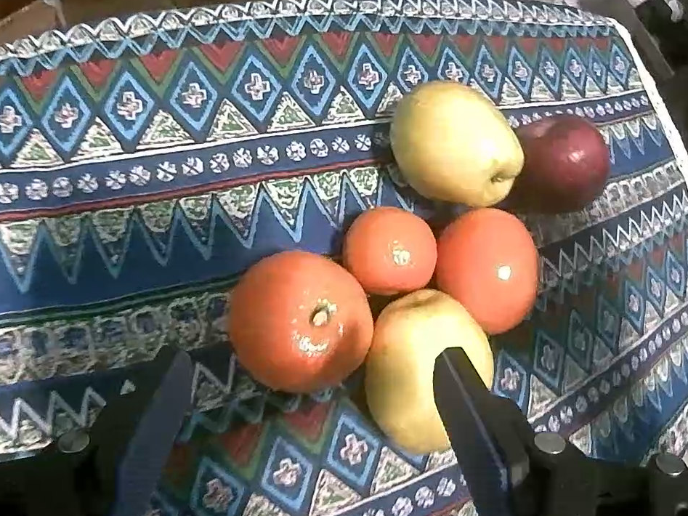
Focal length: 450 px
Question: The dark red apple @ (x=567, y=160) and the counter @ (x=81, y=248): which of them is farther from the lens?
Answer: the dark red apple

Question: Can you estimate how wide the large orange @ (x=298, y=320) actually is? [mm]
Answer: 61 mm

